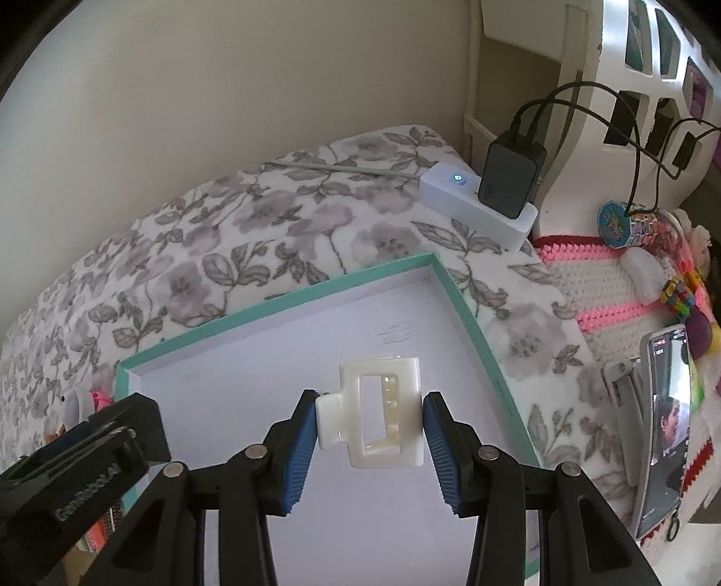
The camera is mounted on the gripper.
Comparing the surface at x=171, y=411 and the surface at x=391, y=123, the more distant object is the surface at x=391, y=123.
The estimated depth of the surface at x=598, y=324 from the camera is 20 cm.
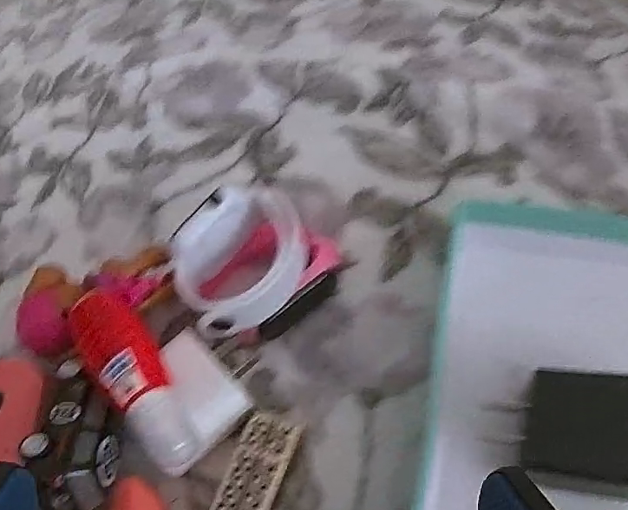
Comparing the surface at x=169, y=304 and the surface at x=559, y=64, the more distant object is the surface at x=559, y=64.
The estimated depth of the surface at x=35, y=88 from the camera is 38 cm.
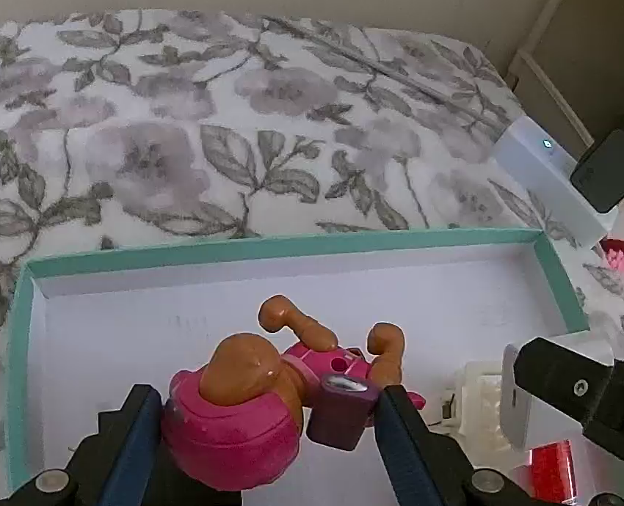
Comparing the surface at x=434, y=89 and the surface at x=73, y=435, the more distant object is the surface at x=434, y=89.
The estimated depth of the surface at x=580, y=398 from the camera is 11 cm.
